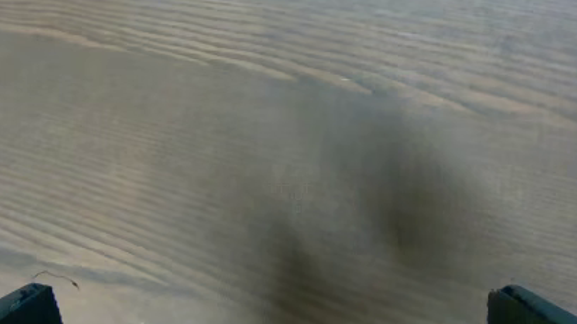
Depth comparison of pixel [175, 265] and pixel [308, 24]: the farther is pixel [308, 24].
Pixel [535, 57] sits 36.9cm from the camera.
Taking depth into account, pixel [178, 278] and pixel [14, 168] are 16.7cm apart.
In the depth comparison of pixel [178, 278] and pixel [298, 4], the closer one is pixel [178, 278].
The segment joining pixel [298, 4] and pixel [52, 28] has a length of 23.5cm.
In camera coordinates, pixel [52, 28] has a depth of 42.2cm.
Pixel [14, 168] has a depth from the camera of 34.7cm.
